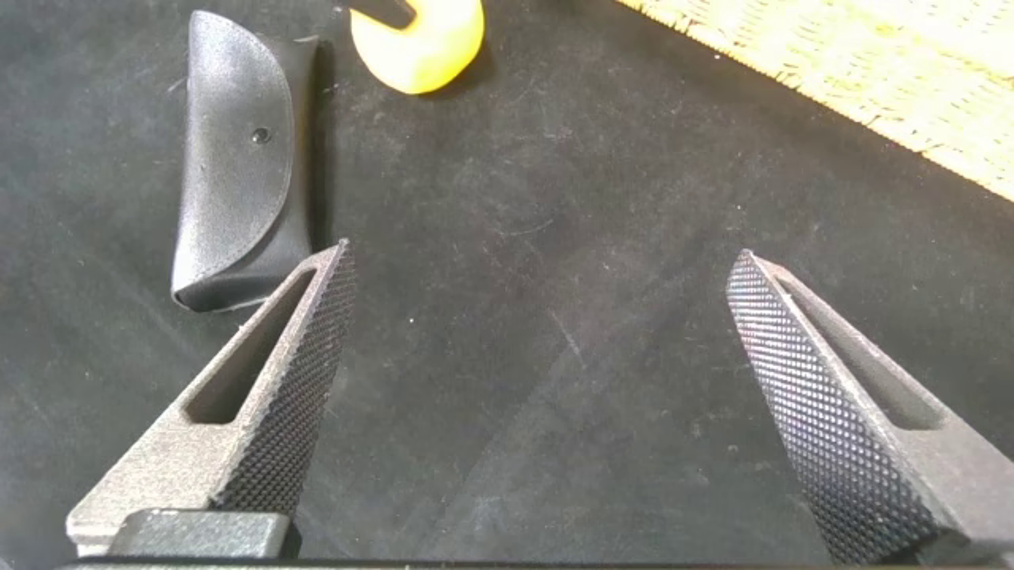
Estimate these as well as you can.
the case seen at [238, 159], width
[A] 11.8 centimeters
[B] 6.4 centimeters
[B]
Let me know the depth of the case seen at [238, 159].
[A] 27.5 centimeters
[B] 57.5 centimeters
[A]
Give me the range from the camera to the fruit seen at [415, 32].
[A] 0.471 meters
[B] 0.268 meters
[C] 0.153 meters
[B]
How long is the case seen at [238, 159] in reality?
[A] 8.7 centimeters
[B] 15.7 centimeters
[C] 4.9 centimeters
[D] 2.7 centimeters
[B]
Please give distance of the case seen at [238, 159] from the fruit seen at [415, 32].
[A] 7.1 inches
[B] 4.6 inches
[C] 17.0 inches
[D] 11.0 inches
[B]
